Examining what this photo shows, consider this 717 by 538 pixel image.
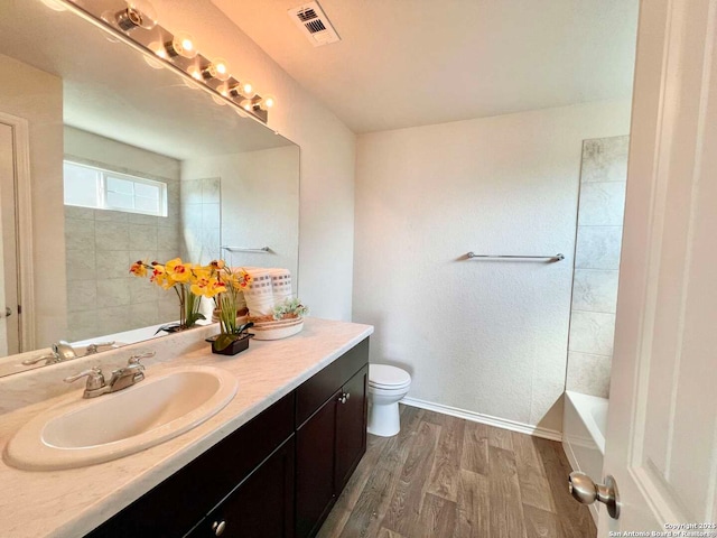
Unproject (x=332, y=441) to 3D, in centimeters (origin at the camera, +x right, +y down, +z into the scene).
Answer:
(-12, 79, 128)

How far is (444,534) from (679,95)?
1746 mm

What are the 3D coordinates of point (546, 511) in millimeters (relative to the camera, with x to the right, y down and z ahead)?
(966, 1249, 1440)

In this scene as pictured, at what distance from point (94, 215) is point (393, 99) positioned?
1.77 m

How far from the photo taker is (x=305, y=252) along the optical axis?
188cm

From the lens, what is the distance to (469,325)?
217 centimetres

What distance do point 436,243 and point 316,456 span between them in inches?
65.8

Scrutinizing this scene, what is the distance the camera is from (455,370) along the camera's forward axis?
2.23m

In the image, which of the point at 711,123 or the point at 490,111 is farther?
the point at 490,111

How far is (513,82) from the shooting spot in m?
1.67

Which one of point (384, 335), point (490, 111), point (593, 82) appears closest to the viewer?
point (593, 82)

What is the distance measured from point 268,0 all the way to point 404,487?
8.11 feet

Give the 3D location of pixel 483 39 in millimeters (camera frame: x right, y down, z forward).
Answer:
(606, -1111, 1356)

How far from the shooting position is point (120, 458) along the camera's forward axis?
583 millimetres

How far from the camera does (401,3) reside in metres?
1.19

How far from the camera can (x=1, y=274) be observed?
770 mm

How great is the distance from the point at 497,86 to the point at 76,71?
1999 millimetres

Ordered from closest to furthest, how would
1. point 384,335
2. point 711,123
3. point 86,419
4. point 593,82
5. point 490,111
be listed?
1. point 711,123
2. point 86,419
3. point 593,82
4. point 490,111
5. point 384,335

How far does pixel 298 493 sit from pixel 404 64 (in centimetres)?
210

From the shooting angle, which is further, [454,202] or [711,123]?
[454,202]

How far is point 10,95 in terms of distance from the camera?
758 mm

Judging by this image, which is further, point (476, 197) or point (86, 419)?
point (476, 197)

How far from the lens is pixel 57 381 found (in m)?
0.82
